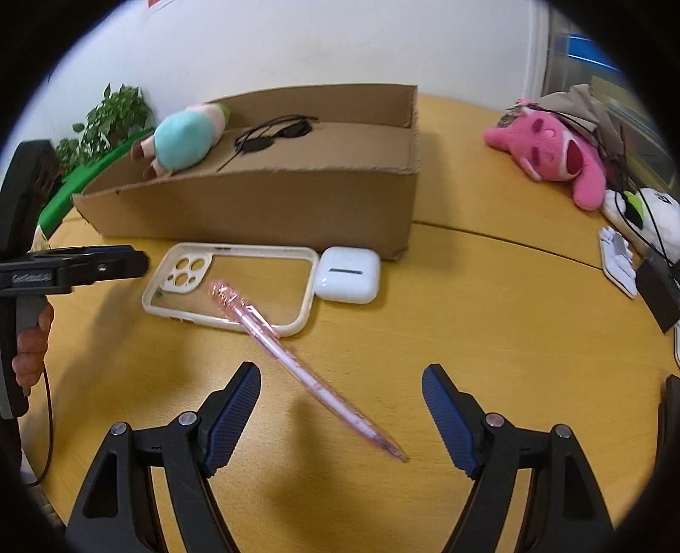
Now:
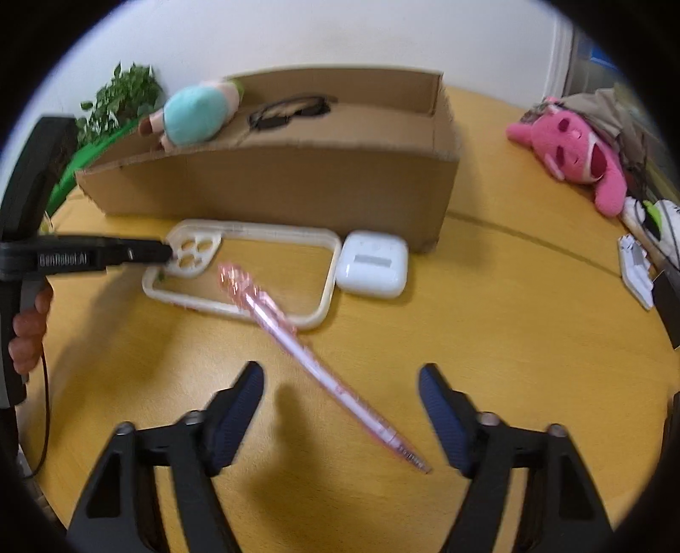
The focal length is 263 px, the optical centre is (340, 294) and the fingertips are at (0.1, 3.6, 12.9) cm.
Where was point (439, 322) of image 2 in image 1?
[411, 323]
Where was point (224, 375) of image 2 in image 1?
[219, 380]
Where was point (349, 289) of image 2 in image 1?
[326, 298]
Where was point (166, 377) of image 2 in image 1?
[167, 386]
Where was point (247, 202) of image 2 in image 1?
[234, 223]
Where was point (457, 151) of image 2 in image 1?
[417, 165]
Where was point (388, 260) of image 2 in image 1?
[360, 270]
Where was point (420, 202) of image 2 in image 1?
[387, 215]
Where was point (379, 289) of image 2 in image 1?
[353, 297]
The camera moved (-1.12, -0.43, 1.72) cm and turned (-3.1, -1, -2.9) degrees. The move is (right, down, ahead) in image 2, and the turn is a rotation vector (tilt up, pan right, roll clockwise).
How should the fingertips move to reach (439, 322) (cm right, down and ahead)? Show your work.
Same point in image 1: (411, 323)
Lens distortion: too large to triangulate
Depth ≈ 15.3 cm
Right of the camera ≈ 6.1 cm
Down from the camera ≈ 1.7 cm
From the fingertips = (right, down, depth) − fingertips = (6.1, 1.7, 15.3) − (0.1, 3.6, 12.9) = (6.0, -1.9, 2.4) cm
If I closed now, would that point be between the fingertips? no
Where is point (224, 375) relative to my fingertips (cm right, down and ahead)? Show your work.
Same point in image 1: (219, 380)
Lens distortion: too large to triangulate
Depth ≈ 13.7 cm
Right of the camera ≈ -6.8 cm
Down from the camera ≈ 4.7 cm
From the fingertips = (right, down, depth) − fingertips = (-6.8, 4.7, 13.7) − (0.1, 3.6, 12.9) = (-6.9, 1.1, 0.8) cm
If I closed now, would that point be between the fingertips? no
